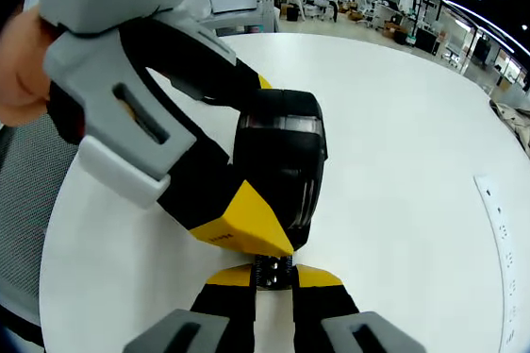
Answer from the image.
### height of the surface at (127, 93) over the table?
11.6 cm

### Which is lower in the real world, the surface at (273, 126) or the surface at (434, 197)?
The surface at (434, 197)

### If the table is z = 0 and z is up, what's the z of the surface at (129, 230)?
0.0 cm

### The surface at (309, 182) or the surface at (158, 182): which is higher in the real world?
The surface at (158, 182)

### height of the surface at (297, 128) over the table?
8.2 cm

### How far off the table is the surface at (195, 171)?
9.0 cm

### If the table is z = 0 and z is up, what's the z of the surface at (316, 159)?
7.5 cm

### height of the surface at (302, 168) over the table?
7.3 cm

